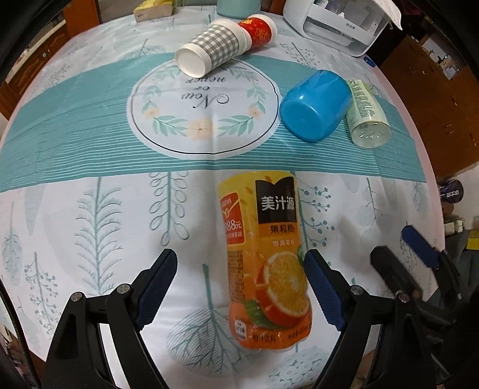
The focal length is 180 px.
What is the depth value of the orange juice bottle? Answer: about 4.3 in
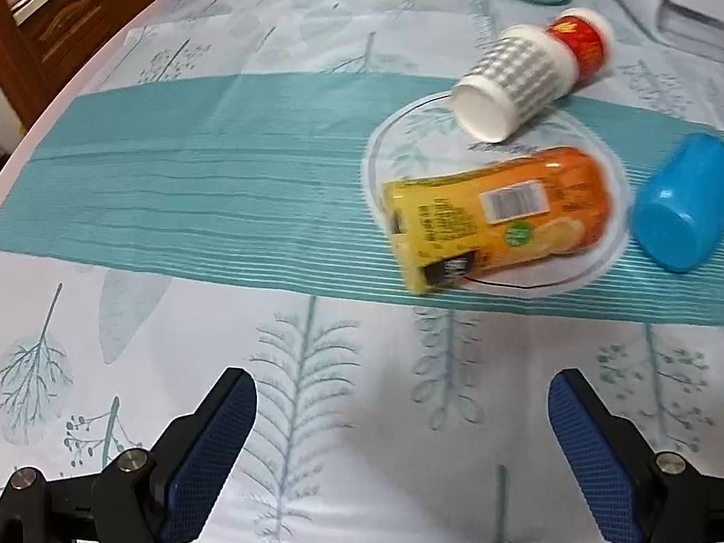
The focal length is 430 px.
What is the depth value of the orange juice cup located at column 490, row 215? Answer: about 8.3 in
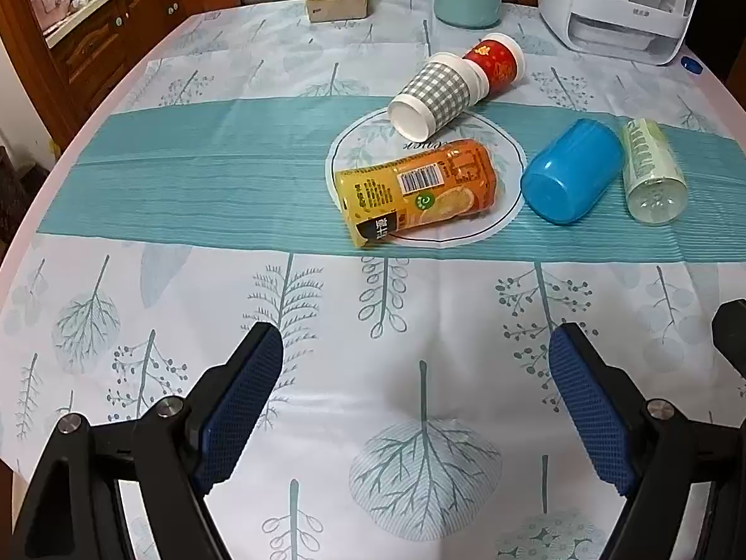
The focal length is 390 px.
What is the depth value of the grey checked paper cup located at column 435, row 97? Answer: about 14.8 in
